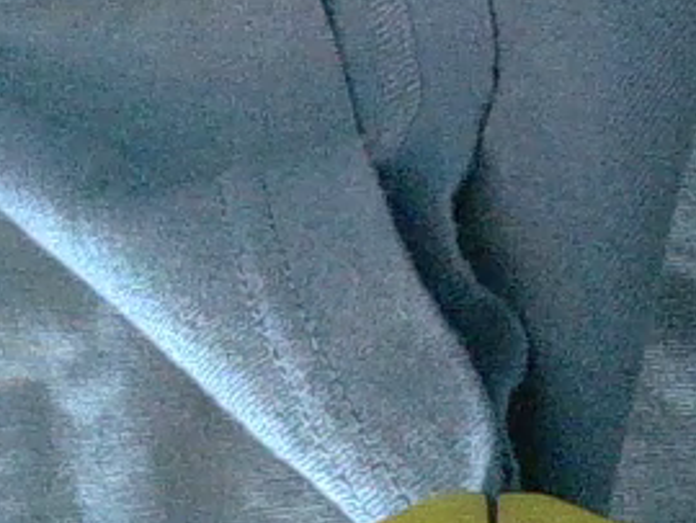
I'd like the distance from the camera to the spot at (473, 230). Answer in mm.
171mm
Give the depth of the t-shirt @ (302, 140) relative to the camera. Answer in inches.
7.1in
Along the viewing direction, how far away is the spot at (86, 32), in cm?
20.7cm
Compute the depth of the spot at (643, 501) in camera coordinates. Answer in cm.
16.3cm
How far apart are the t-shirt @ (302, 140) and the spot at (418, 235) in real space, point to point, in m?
0.028m
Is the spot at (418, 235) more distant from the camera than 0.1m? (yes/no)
yes
